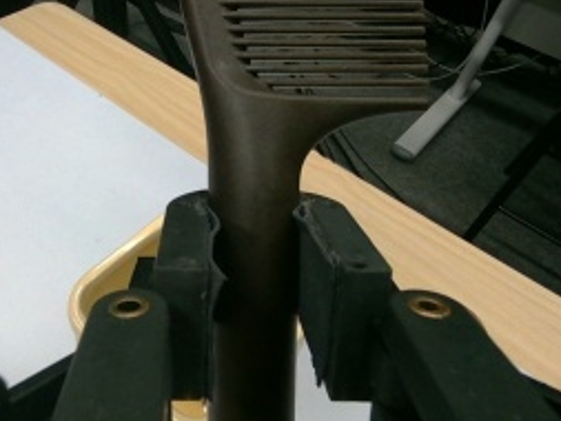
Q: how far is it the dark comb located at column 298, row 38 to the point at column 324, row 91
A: Around 1.0 cm
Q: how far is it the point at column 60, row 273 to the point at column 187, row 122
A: Around 19.2 cm
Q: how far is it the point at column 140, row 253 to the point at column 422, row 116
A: Around 138.9 cm
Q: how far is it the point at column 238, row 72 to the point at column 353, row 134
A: Around 137.3 cm
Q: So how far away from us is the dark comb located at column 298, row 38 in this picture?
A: Around 8.0 cm
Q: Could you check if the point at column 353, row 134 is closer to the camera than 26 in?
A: No
